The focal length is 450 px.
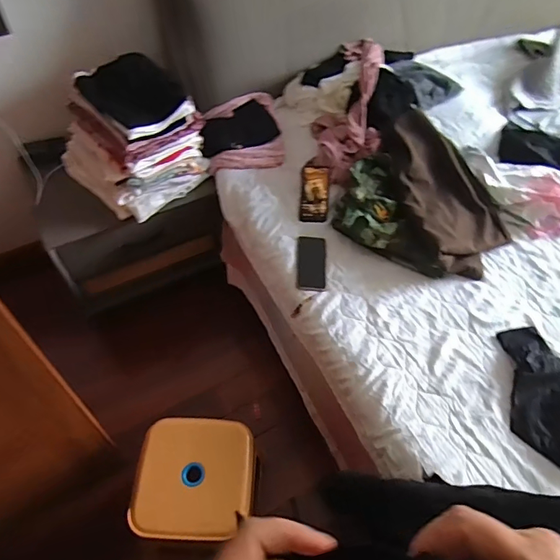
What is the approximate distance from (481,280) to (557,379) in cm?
29.0

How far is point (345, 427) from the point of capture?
117.2cm

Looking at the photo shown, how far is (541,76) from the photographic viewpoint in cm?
154.0

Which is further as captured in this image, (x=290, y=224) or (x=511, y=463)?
(x=290, y=224)

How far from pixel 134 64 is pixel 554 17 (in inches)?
64.20

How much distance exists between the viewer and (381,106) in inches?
50.42

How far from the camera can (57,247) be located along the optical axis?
4.051 feet

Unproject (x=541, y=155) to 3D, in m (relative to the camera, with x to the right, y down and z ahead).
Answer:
(0.784, -0.374, 1.347)

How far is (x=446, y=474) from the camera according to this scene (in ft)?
2.848

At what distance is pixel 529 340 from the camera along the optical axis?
103.6 centimetres

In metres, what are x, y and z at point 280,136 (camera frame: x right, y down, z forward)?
(0.001, -0.429, 1.345)

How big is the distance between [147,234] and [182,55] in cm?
52.9

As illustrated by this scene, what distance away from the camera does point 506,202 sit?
1225mm

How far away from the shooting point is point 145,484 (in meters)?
0.965

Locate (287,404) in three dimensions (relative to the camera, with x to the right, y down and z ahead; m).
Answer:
(0.028, 0.484, 1.744)

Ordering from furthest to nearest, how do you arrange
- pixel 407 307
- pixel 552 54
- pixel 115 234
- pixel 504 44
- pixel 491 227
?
pixel 504 44 > pixel 552 54 > pixel 115 234 > pixel 491 227 > pixel 407 307

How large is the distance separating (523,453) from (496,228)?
0.594 meters

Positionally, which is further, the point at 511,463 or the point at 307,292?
the point at 307,292

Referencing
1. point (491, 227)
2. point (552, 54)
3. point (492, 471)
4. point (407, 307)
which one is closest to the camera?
point (492, 471)

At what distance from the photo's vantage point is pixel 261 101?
4.434ft

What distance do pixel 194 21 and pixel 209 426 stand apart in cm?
101.1

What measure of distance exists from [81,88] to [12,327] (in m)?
0.747

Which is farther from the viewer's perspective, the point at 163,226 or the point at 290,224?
the point at 163,226
